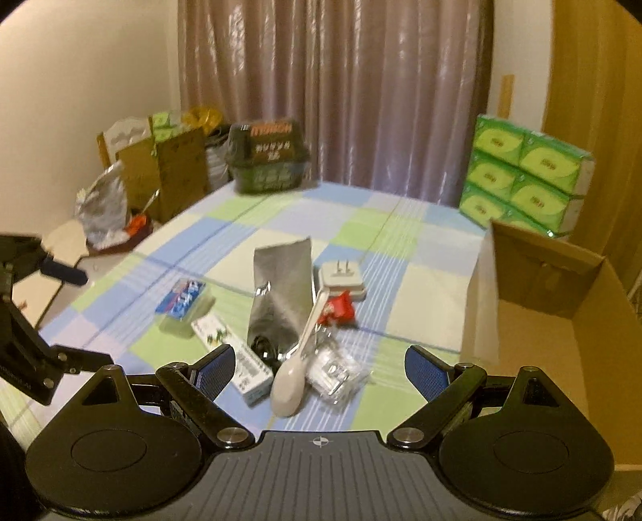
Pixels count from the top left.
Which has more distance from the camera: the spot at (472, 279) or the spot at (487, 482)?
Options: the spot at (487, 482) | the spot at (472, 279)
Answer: the spot at (472, 279)
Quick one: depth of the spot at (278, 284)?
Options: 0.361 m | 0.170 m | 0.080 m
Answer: 0.361 m
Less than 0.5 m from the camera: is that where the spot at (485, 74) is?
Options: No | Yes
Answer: No
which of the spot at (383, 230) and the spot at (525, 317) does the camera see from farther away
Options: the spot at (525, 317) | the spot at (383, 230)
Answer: the spot at (383, 230)
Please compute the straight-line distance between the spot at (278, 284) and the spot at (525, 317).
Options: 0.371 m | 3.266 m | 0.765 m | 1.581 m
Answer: 0.371 m
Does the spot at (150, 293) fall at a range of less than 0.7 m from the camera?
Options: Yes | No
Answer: Yes
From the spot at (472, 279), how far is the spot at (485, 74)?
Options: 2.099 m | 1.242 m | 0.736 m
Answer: 1.242 m
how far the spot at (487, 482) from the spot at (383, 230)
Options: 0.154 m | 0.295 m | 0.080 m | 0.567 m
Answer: 0.567 m
